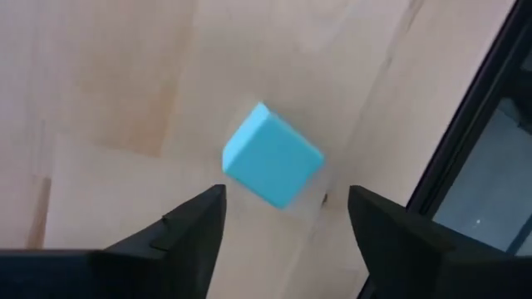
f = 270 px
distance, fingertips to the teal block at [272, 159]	0.7 in
